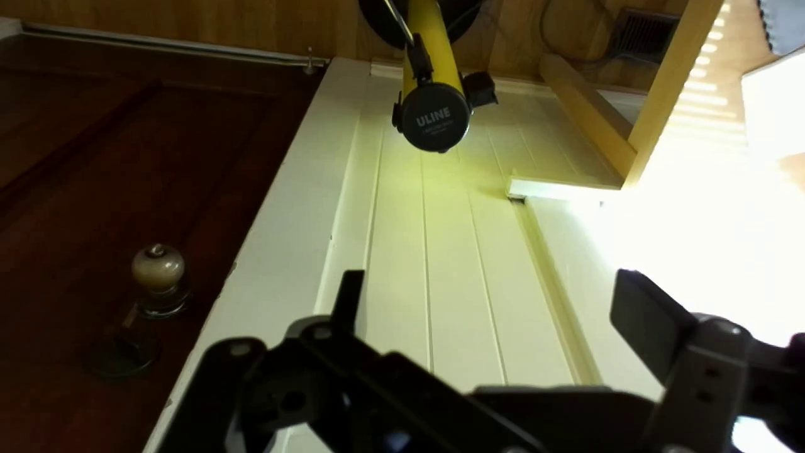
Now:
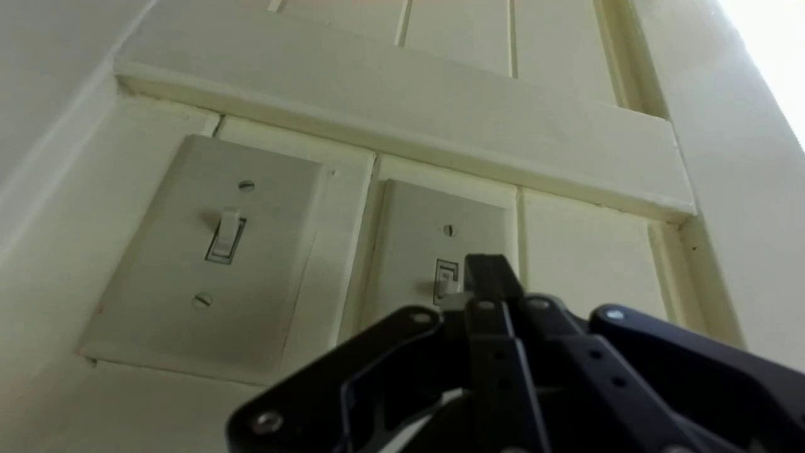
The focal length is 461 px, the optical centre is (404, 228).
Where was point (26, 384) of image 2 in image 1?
out of view
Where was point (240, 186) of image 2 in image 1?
out of view
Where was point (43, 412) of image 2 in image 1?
out of view
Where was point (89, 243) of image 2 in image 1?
out of view
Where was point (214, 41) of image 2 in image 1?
out of view
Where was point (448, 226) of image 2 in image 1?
out of view
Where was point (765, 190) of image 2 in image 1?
out of view
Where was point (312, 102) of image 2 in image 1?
out of view
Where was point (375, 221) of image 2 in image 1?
out of view
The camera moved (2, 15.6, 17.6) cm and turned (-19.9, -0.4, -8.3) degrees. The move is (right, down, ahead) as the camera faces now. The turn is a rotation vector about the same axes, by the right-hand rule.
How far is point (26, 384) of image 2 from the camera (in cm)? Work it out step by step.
Same point in image 1: out of view, so can't triangulate
Depth by eye ≈ 15.6 cm
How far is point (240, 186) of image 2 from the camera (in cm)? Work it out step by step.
Same point in image 1: out of view, so can't triangulate
Depth by eye ≈ 21.4 cm
